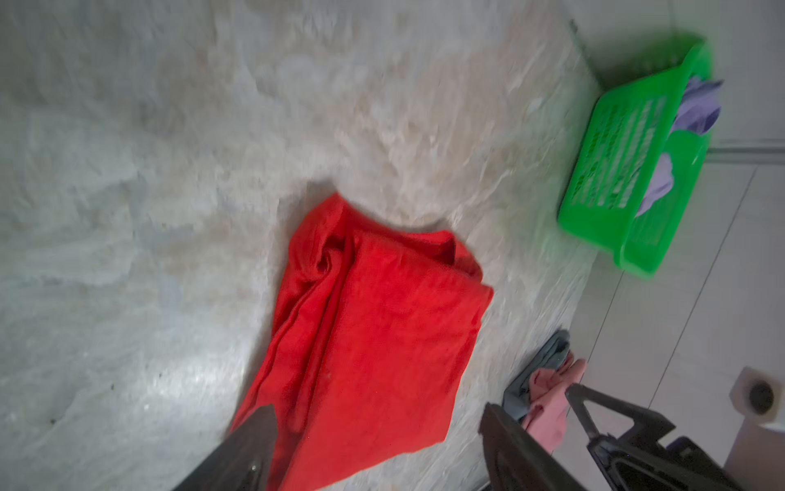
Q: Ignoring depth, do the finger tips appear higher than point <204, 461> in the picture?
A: Yes.
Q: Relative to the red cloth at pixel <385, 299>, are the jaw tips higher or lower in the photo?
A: The jaw tips are lower in the photo.
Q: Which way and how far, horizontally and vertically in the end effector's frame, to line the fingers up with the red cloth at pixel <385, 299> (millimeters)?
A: Shift 5 mm right and 45 mm down.
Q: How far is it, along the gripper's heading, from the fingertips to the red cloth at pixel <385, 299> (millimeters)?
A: Roughly 130 mm ahead of the tips.
